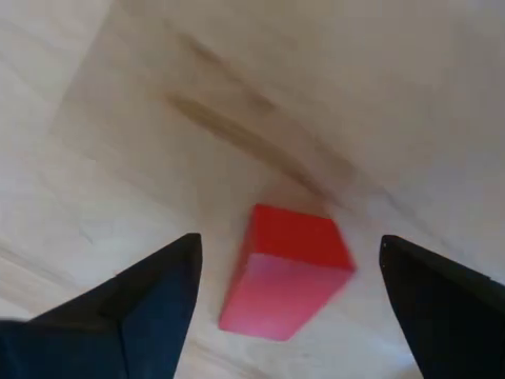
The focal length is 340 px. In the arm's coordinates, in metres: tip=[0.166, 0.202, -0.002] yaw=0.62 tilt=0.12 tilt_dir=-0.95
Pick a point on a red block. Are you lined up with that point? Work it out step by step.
Red block: pixel (286, 272)
Where the gripper would land: (295, 244)
Offset right in the picture ≈ -0.004 m
Offset up in the picture ≈ -0.003 m
Picture right, in the arm's axes = (cos(yaw), sin(yaw)) = (cos(0.62), sin(0.62)) = (0.814, 0.581)
Picture up, in the arm's axes = (-sin(yaw), cos(yaw)) = (-0.581, 0.814)
Move = offset right × picture right + offset up × picture up = -0.004 × (0.814, 0.581) + (-0.003) × (-0.581, 0.814) = (-0.002, -0.005) m
Goal = tip + move = (0.166, 0.202) + (-0.002, -0.005) = (0.164, 0.197) m
Length of the move = √((-0.002)² + (-0.005)²) = 0.005 m
Lined up (within 0.02 m)? 0.005 < 0.02, so yes
